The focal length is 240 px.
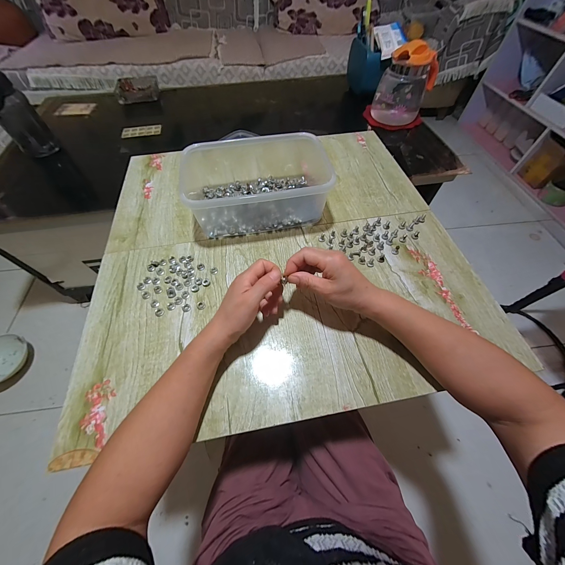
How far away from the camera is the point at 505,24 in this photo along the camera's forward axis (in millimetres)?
1192

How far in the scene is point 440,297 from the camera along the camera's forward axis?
1.200 feet

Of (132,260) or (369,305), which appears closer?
(369,305)

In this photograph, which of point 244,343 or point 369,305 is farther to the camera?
point 244,343

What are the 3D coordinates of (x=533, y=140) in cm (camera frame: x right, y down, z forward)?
(126.4, -71.9, 121.4)

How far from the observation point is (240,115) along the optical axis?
2.029 meters

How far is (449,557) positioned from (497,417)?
24.95 inches

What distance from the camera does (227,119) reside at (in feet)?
6.631

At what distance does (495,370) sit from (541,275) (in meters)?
1.339

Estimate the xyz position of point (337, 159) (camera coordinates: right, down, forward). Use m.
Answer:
(0.125, -0.280, 0.547)

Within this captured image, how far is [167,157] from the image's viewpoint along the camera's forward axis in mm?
554

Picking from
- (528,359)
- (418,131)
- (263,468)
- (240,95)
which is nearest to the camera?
(528,359)

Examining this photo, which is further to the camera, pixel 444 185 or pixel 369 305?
pixel 444 185

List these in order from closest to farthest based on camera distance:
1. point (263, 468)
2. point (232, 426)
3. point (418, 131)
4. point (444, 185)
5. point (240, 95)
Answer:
point (232, 426), point (263, 468), point (418, 131), point (444, 185), point (240, 95)

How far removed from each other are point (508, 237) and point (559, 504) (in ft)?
4.667

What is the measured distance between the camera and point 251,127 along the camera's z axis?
7.053ft

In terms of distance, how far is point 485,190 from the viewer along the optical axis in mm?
1260

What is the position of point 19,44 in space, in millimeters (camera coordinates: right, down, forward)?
(-1449, -1311, 1327)

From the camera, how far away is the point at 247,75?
1.280 meters

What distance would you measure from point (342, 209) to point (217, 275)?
10.50 inches

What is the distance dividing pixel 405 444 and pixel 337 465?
51.3cm

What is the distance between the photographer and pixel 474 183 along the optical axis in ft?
4.153

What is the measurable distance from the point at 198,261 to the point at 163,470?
276mm
